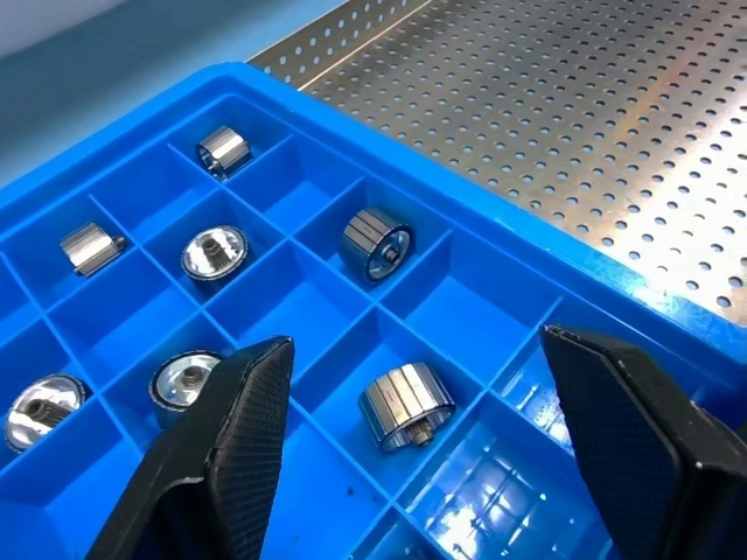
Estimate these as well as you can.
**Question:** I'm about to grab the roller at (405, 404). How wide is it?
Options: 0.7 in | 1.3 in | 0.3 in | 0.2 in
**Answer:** 1.3 in

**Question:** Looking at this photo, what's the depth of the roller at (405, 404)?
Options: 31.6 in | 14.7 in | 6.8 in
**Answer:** 6.8 in

